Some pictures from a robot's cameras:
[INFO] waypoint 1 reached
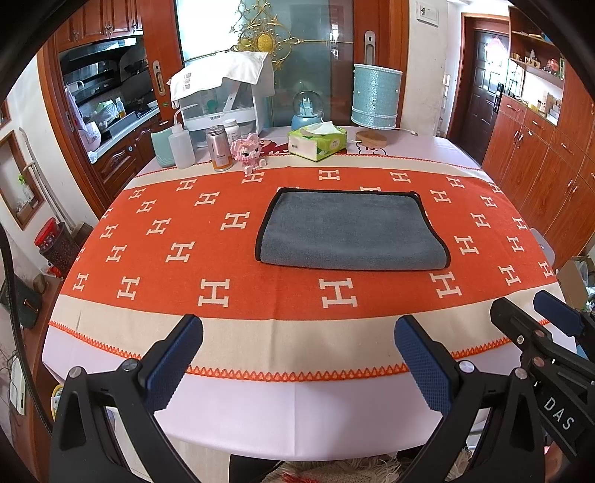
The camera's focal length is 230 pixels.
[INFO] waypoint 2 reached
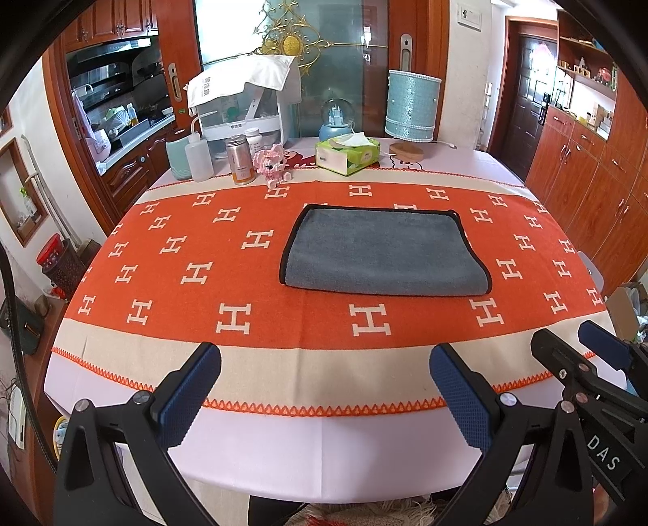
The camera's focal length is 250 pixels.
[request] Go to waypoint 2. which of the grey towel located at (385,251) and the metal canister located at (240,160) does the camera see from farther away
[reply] The metal canister
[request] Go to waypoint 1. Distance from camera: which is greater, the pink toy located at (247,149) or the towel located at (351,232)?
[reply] The pink toy
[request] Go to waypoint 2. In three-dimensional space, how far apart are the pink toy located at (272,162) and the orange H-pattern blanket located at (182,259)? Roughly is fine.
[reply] ~27 cm
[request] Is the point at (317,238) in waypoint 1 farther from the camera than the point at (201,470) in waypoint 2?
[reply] Yes
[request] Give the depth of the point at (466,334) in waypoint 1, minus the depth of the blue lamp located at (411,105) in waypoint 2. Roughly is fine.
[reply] -24 cm
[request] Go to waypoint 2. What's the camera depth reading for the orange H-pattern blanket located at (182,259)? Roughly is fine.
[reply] ~39 cm
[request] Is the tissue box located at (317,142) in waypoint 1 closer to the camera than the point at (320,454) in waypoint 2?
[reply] No
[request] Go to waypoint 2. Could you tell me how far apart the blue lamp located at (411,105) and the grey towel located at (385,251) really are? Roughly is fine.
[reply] ~41 cm
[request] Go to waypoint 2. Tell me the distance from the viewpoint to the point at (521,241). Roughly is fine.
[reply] ~39 cm
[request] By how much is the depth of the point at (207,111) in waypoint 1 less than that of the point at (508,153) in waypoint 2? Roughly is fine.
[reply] 170 cm
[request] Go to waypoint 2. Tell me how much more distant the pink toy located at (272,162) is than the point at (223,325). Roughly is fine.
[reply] ~18 cm
